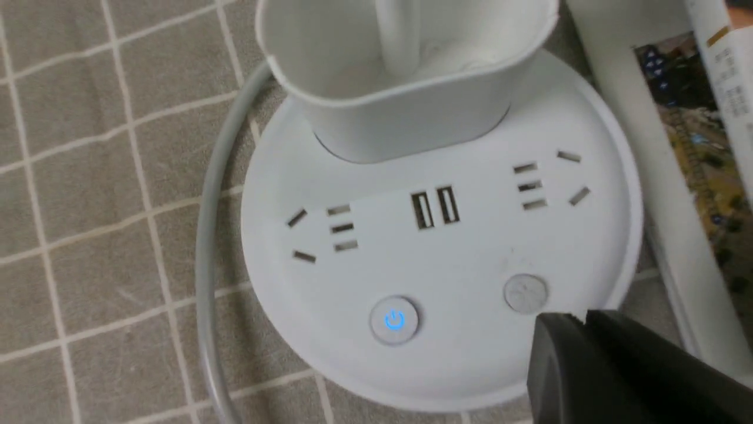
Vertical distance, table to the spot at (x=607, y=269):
2.4 centimeters
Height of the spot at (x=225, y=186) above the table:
0.0 centimeters
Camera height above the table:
19.8 centimeters
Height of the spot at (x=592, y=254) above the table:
2.5 centimeters
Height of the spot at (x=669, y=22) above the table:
0.0 centimeters
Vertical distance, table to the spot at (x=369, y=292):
2.7 centimeters
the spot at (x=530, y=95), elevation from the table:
2.7 centimeters
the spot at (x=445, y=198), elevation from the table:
2.6 centimeters
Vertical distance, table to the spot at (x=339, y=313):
2.7 centimeters
